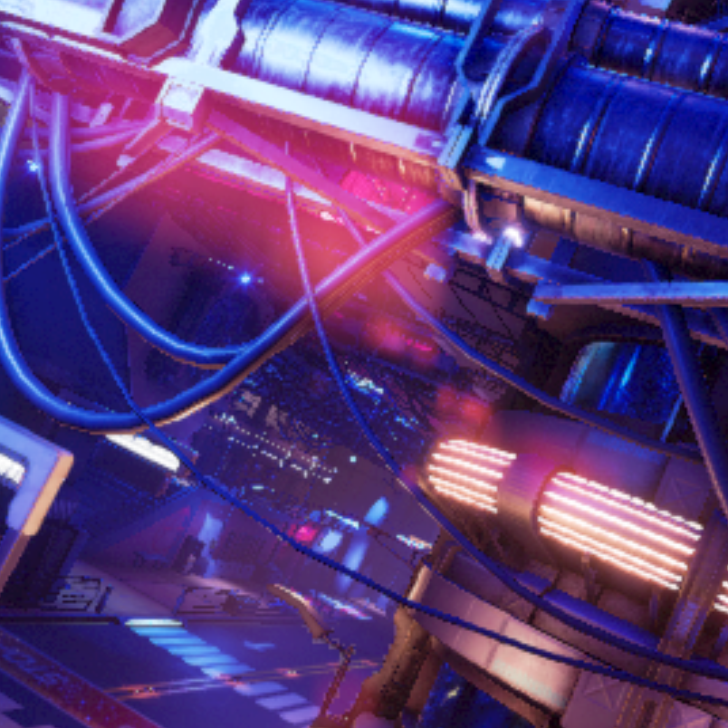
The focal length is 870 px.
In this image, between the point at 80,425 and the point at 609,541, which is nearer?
the point at 80,425

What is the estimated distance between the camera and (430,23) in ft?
27.1

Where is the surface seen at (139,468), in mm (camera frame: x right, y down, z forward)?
(-6516, 3126, 26428)

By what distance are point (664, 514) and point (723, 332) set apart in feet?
9.18

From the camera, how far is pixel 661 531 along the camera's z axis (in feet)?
28.4

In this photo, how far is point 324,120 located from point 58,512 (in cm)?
2801

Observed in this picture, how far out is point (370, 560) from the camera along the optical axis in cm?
7207

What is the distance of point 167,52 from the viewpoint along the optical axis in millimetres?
6989

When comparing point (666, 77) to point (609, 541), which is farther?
point (609, 541)

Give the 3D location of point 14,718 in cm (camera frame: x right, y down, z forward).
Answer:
(-835, 862, 2178)

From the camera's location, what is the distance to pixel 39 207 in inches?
1126

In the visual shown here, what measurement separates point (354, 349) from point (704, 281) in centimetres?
3603

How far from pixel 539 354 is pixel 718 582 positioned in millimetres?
6144

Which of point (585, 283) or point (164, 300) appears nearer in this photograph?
point (585, 283)

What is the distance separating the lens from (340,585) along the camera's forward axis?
6857cm

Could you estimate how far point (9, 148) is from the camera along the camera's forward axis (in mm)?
9304

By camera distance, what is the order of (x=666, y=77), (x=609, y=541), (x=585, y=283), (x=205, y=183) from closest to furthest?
1. (x=666, y=77)
2. (x=585, y=283)
3. (x=609, y=541)
4. (x=205, y=183)

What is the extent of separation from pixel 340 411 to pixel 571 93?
4047 centimetres

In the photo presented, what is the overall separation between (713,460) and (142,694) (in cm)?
2502

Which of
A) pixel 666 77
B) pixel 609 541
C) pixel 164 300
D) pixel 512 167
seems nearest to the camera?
pixel 512 167

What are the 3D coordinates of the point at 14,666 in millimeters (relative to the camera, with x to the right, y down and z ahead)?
(-9627, 8494, 25126)

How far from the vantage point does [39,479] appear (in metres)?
10.3

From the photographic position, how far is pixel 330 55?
741cm
